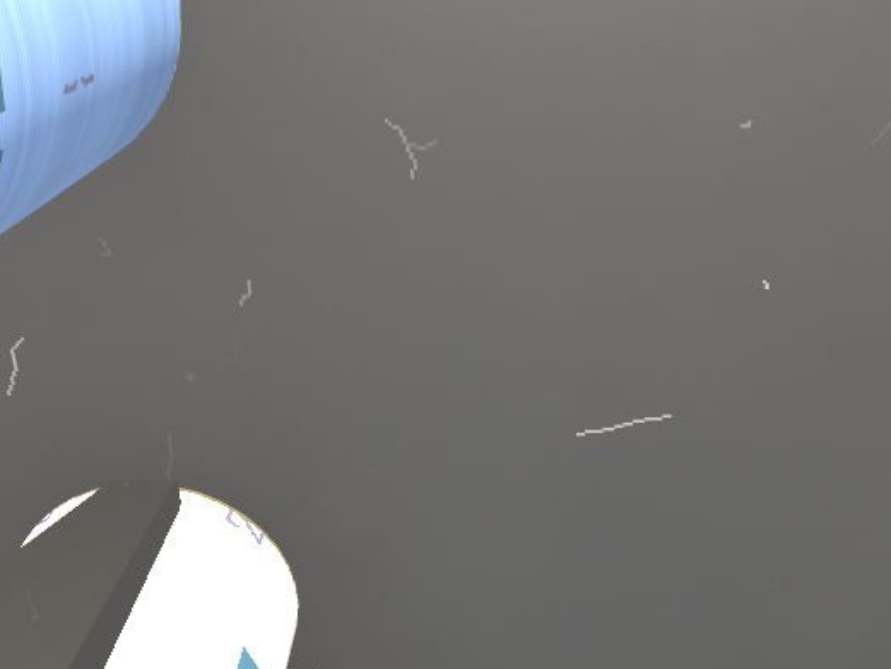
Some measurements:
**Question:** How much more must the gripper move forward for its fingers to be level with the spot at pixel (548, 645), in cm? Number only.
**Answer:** 4.9

